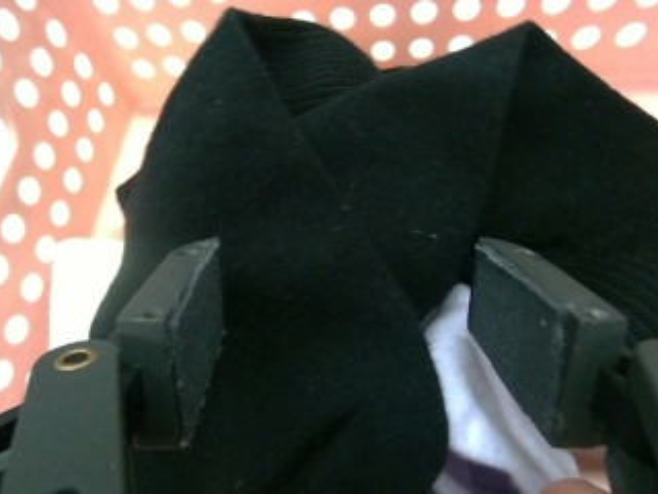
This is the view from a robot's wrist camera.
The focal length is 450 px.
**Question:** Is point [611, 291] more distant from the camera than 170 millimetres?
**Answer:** no

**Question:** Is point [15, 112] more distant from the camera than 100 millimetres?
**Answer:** yes

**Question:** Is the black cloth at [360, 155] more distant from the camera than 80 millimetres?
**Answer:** yes

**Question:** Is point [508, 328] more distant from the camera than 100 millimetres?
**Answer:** no

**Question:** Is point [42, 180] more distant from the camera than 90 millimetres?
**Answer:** yes

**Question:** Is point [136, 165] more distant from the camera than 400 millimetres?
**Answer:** no

